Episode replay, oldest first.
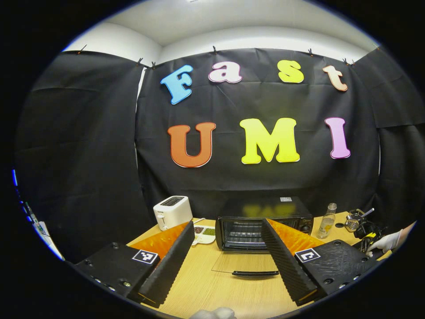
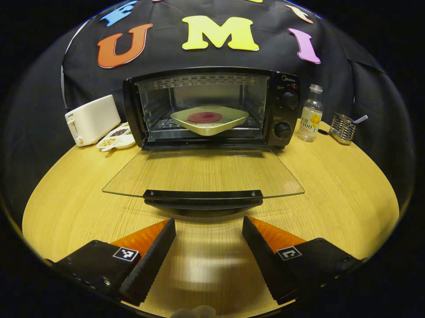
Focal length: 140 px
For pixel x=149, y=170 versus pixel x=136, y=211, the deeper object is pixel x=149, y=170.
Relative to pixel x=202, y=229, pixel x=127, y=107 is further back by 68mm.
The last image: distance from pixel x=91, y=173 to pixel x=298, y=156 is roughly 480mm
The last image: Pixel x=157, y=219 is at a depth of 164mm.
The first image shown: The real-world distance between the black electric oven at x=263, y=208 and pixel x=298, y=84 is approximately 865mm.
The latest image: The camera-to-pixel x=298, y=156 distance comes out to 276mm.
